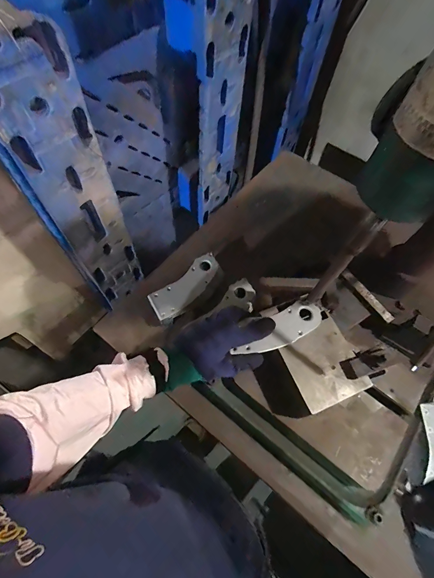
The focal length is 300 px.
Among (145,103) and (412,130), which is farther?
(145,103)

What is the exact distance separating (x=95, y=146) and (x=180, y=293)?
32.1cm

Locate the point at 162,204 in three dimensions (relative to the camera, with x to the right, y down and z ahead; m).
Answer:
(-0.185, -0.290, 1.018)

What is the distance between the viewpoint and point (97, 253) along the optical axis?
0.75 m

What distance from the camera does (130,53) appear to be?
0.62 meters

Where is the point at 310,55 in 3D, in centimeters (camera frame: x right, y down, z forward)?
(28.5, -71.3, 90.7)

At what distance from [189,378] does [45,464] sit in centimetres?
20.2

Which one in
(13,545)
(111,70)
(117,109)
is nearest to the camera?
(13,545)

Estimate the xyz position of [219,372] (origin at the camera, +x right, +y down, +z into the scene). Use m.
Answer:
(0.004, 0.129, 0.458)

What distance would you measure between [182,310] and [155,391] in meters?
0.22

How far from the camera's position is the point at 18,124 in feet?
1.42

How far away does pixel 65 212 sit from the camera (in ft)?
1.98

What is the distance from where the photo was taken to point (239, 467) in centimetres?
114.5

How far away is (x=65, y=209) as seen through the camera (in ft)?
1.97

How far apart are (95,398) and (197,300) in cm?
30.5

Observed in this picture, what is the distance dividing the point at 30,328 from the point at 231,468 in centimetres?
88.6

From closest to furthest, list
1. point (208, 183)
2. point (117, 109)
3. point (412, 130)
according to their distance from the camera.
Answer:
1. point (412, 130)
2. point (117, 109)
3. point (208, 183)

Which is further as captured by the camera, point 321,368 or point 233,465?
point 233,465

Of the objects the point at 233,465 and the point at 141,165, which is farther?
the point at 233,465

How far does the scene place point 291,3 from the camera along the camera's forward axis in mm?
793

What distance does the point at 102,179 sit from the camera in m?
0.61

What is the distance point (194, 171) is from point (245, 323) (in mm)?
701

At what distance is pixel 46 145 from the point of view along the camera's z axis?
487 mm
